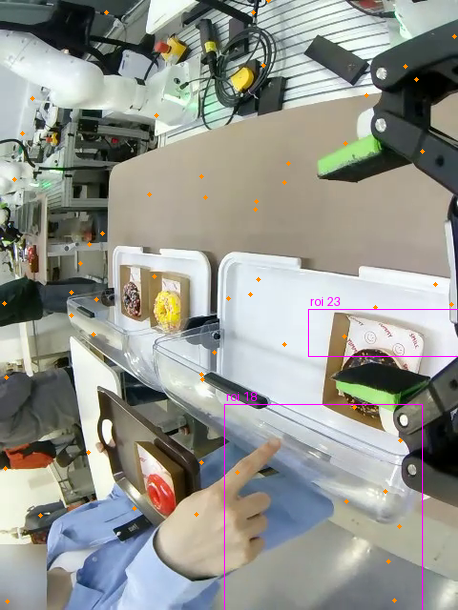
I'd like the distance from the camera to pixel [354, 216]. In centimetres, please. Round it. It's 45 cm away.
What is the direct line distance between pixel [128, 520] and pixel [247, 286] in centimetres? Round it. I get 57 cm.
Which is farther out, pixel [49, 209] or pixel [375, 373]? It would be pixel [49, 209].
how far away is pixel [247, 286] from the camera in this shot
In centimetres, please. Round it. 61 cm from the camera.
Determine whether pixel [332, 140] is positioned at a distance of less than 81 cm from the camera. yes
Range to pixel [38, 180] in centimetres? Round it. The camera is 237 cm from pixel [38, 180].
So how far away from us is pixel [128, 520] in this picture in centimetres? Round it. Roughly 63 cm.
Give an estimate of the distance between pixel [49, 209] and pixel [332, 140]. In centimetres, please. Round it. roughly 246 cm
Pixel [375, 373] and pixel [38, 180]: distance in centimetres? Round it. That's roughly 297 cm.
